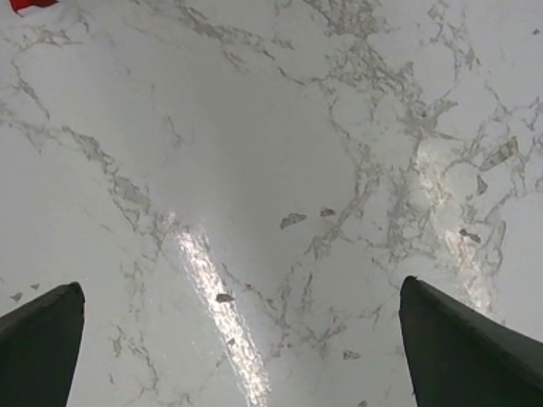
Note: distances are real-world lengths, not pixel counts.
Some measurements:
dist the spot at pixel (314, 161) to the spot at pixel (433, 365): 210 mm.
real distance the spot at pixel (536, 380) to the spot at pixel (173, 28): 277 mm.
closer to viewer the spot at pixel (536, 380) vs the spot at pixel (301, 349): The spot at pixel (536, 380).
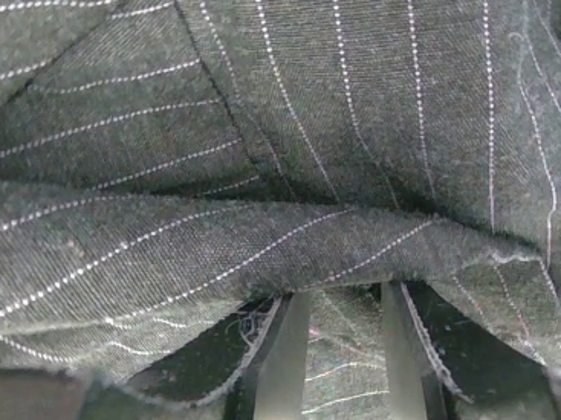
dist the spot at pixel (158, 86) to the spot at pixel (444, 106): 55 mm.
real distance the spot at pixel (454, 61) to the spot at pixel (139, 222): 65 mm.
